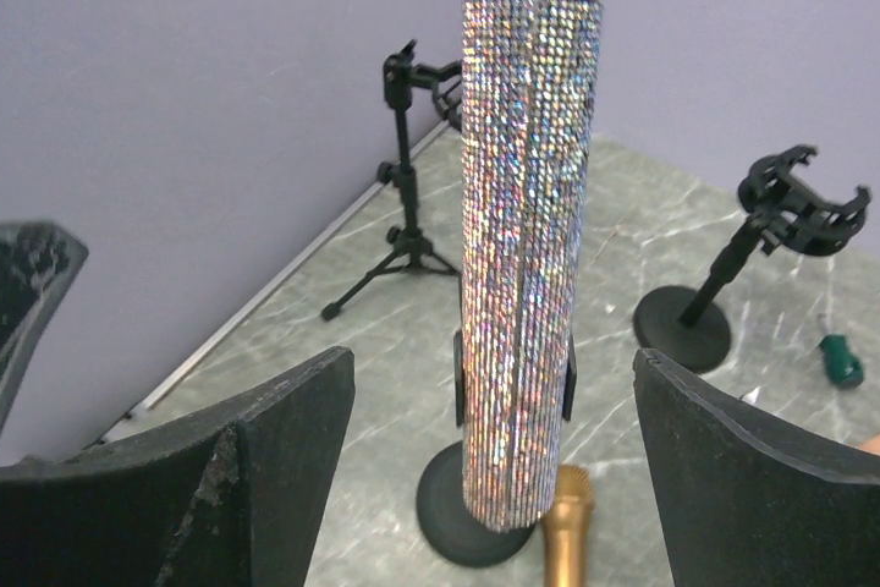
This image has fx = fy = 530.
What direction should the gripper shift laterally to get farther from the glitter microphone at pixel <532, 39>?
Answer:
Left
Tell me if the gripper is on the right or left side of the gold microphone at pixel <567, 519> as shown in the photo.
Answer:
Left
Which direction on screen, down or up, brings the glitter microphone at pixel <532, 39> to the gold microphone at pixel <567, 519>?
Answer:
Down
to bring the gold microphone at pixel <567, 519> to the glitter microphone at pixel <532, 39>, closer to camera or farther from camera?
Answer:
Closer
